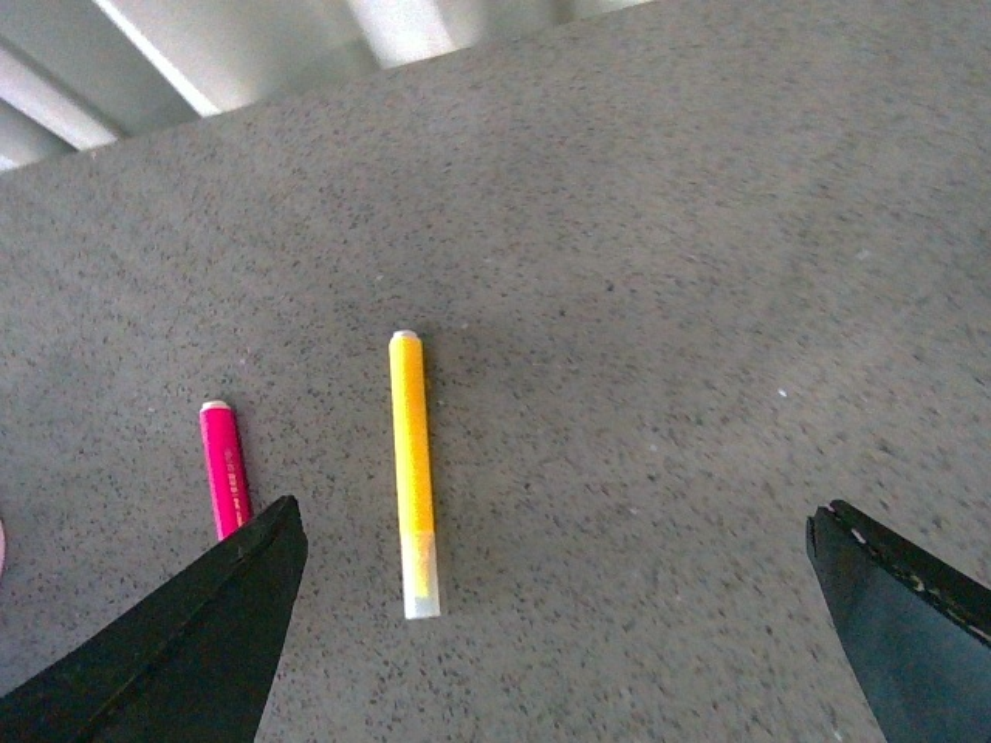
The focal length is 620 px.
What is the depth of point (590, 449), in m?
0.278
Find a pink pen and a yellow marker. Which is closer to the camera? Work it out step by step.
Pink pen: pixel (225, 468), depth ≈ 30.8 cm
Yellow marker: pixel (421, 596), depth ≈ 26.9 cm
Comparison: 26.9 < 30.8
Closer to the camera: yellow marker
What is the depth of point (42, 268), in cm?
41.0
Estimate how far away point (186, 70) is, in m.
0.379
